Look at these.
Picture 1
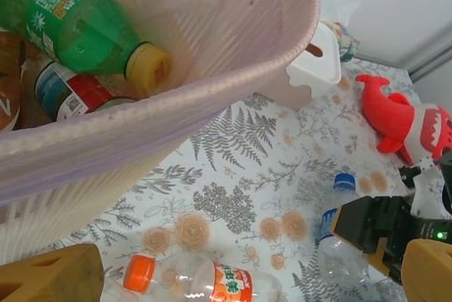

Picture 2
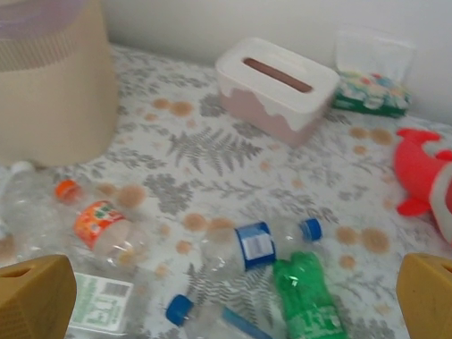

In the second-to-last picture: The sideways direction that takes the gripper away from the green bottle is right.
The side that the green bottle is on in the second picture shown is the right.
